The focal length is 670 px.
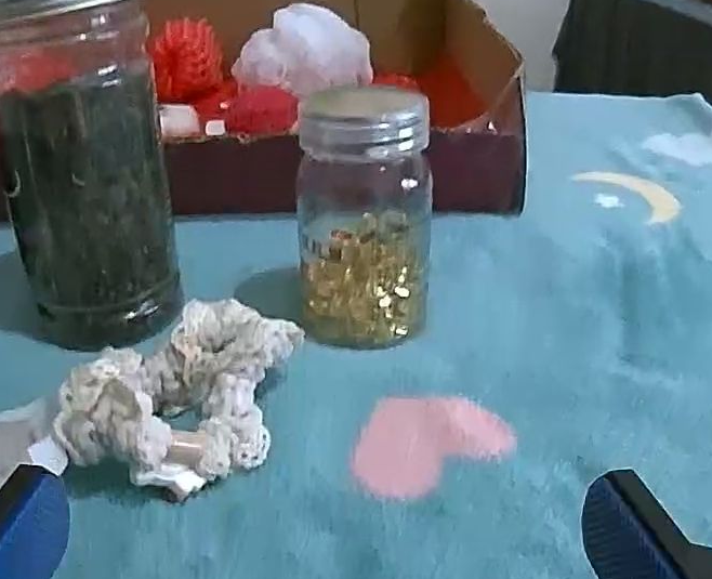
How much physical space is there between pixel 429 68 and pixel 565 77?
934 millimetres

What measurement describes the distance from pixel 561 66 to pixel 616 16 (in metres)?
0.297

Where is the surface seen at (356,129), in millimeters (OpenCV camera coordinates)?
(0, -45, 184)

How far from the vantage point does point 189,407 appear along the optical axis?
189mm

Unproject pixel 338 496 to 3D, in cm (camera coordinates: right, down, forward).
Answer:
(-0.4, 5.2, 16.4)

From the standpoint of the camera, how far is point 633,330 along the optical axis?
0.223m

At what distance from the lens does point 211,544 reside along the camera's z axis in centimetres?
15.0

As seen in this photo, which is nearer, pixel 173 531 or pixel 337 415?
pixel 173 531

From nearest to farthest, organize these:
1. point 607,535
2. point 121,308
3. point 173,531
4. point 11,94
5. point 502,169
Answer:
point 607,535, point 173,531, point 11,94, point 121,308, point 502,169

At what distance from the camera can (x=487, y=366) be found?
0.687 ft

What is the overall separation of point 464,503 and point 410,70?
0.421 meters

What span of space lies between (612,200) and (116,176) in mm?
240

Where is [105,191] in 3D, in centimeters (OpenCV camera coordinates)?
(-7.7, -3.1, 19.5)

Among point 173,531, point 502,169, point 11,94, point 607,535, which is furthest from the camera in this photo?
point 502,169

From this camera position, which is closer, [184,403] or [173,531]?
[173,531]

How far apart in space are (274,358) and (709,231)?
0.226 meters

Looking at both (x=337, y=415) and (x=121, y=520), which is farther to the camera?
(x=337, y=415)

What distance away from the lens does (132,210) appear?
0.204 meters

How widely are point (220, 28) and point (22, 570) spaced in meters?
0.483

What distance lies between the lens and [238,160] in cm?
28.4

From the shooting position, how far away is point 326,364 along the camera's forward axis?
21.2 cm

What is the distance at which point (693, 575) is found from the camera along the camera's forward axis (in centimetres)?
7.6

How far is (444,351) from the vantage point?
0.216 metres
